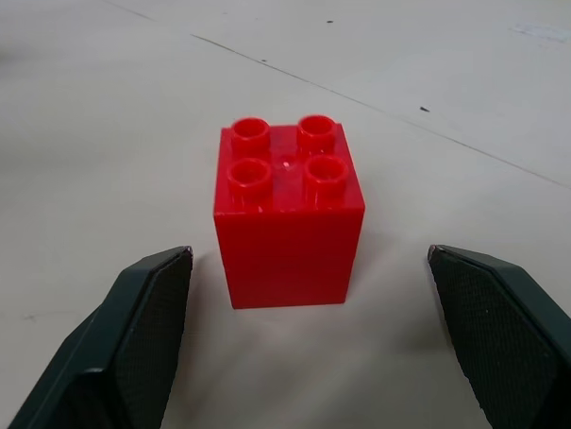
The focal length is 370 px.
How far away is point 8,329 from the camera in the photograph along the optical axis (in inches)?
3.62

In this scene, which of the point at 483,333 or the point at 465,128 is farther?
the point at 465,128

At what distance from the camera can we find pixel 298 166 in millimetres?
87

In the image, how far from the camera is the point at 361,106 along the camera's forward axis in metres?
0.17

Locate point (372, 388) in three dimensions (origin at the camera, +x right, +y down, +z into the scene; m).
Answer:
(0.020, 0.040, 0.086)

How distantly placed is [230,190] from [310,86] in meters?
0.13

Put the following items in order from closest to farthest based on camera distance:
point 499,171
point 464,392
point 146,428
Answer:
point 146,428, point 464,392, point 499,171

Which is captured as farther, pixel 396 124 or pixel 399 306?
pixel 396 124

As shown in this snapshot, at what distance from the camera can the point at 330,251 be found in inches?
3.35

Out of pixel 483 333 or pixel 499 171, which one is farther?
pixel 499 171

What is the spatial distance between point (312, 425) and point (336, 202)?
49 mm

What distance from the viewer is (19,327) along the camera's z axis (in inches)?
3.64

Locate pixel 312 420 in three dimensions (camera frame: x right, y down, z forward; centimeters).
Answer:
(0.6, 4.5, 8.1)

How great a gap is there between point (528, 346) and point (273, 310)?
0.06 metres

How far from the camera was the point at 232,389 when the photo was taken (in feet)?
0.28

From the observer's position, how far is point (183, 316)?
88 millimetres

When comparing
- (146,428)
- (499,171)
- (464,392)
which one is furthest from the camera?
(499,171)

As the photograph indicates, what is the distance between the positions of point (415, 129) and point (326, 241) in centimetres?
10.2

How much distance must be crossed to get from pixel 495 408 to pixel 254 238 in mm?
58

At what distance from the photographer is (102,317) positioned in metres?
0.06

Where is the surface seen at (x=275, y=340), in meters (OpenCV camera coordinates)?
(-0.003, 0.032, 0.093)

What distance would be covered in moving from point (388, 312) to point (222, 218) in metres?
0.05

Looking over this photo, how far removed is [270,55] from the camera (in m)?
0.21
